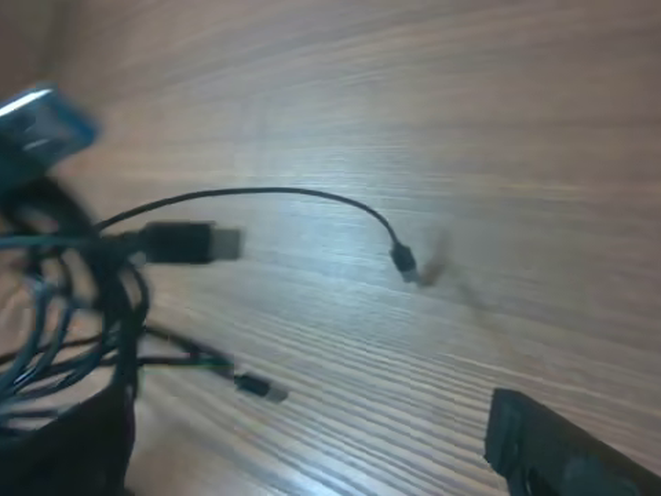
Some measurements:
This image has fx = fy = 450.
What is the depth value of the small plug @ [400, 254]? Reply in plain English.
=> Measured from the camera, the small plug @ [400, 254] is 355 mm away.
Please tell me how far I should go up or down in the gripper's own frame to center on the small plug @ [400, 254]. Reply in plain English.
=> The TCP, moving up or down in the end effector's frame to center on the small plug @ [400, 254], needs to go 81 mm down.
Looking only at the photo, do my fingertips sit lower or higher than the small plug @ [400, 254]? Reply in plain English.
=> In the photo, the fingertips appear lower than the small plug @ [400, 254].
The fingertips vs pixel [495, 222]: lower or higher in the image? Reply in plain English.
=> The fingertips are lower in the image.
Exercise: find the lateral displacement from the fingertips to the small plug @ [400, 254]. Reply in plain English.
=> The off-center distance of the small plug @ [400, 254] from the gripper centerline is 64 mm to the right.
